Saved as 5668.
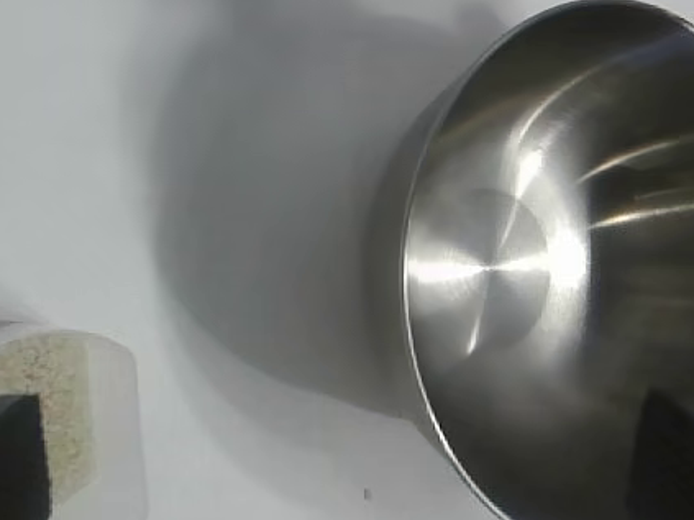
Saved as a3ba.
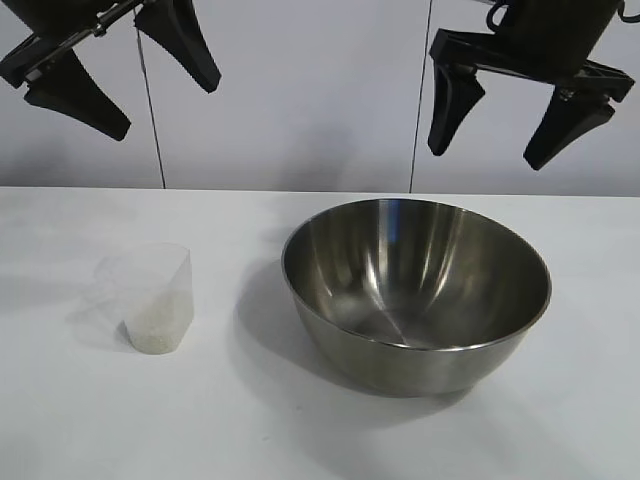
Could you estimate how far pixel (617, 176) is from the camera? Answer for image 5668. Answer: 384 mm
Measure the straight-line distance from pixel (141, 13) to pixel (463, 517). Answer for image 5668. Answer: 272 mm
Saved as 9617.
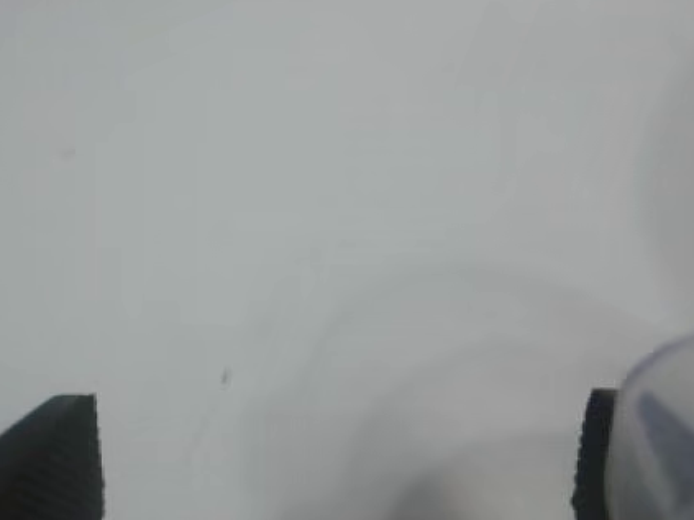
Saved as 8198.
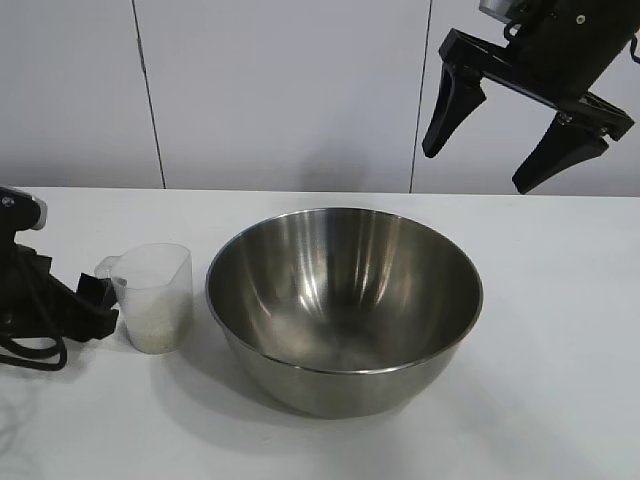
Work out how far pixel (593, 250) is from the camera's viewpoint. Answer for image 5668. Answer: 402 mm
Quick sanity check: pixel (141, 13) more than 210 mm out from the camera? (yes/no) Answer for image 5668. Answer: Yes
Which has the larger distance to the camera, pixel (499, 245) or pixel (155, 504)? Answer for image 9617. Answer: Pixel (499, 245)
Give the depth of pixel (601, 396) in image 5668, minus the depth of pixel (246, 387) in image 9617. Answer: 188 mm
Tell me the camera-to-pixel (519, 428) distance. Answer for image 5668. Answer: 371 mm
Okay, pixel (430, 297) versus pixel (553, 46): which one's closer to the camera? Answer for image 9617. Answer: Pixel (430, 297)
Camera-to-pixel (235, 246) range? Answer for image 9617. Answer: 228 mm
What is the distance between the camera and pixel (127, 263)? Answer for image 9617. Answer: 230 mm
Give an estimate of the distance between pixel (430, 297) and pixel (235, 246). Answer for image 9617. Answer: 57 mm
